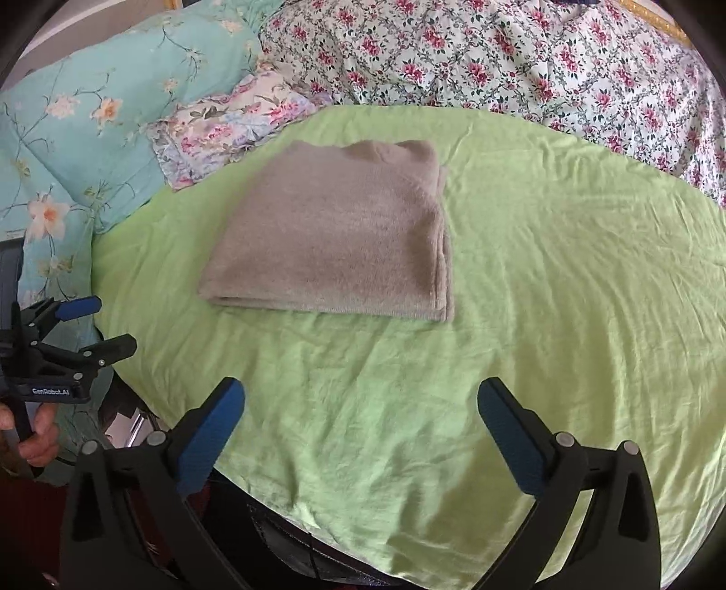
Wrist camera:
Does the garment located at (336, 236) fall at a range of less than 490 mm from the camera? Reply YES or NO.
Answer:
YES
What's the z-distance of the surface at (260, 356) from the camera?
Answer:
221 mm
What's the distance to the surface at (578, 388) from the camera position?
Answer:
149 mm
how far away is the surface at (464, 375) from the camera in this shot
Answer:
191 mm
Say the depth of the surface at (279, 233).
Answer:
249 mm
